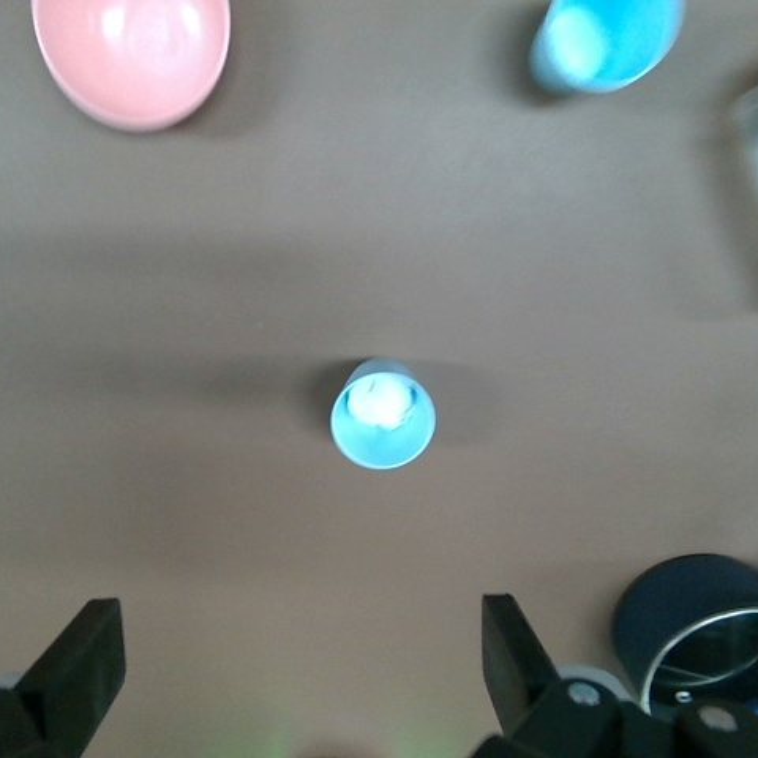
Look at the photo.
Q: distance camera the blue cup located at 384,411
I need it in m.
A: around 0.512 meters
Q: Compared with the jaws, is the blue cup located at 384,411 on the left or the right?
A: right
